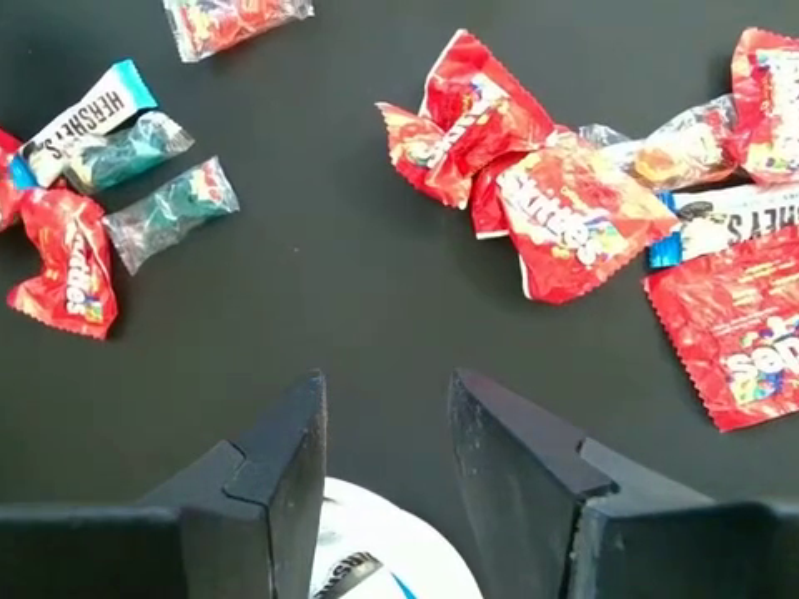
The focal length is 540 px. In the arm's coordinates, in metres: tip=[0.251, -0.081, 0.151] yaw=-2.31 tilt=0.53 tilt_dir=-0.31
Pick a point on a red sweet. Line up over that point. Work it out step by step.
Red sweet: pixel (796, 142)
Spot straight below the gripper: (442, 373)
Gap right in the picture ≈ 0.149 m
Gap up in the picture ≈ 0.098 m
Picture right, in the arm's axes = (cos(yaw), sin(yaw)) = (cos(-2.31), sin(-2.31)) = (-0.674, -0.739)
Picture up, in the arm's axes = (-sin(yaw), cos(yaw)) = (0.739, -0.674)
Move = gap right × picture right + gap up × picture up = 0.149 × (-0.674, -0.739) + 0.098 × (0.739, -0.674) = (-0.028, -0.176) m
Target = tip + move = (0.251, -0.081) + (-0.028, -0.176) = (0.223, -0.257) m
Length of the move = √((-0.028)² + (-0.176)²) = 0.178 m
Lined up before the move (within 0.02 m)? 0.178 ≥ 0.02, so no
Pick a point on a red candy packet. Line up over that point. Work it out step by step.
Red candy packet: pixel (759, 305)
Spot straight below the gripper: (442, 373)
Gap right in the picture ≈ 0.133 m
Gap up in the picture ≈ 0.031 m
Picture right, in the arm's axes = (cos(yaw), sin(yaw)) = (cos(-2.31), sin(-2.31)) = (-0.674, -0.739)
Picture up, in the arm's axes = (-sin(yaw), cos(yaw)) = (0.739, -0.674)
Move = gap right × picture right + gap up × picture up = 0.133 × (-0.674, -0.739) + 0.031 × (0.739, -0.674) = (-0.067, -0.119) m
Target = tip + move = (0.251, -0.081) + (-0.067, -0.119) = (0.184, -0.200) m
Length of the move = √((-0.067)² + (-0.119)²) = 0.137 m
Lined up before the move (within 0.02 m)? 0.137 ≥ 0.02, so no
